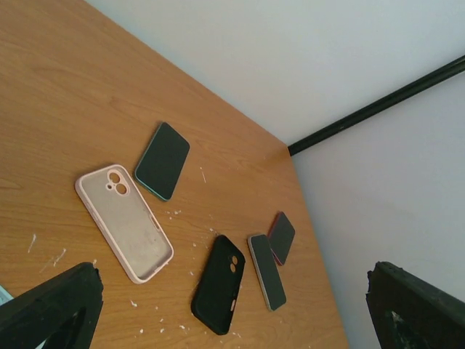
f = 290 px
the dark phone at column 158, row 169 width estimate: 70 millimetres
depth of the black phone case at column 216, row 291: 443 millimetres
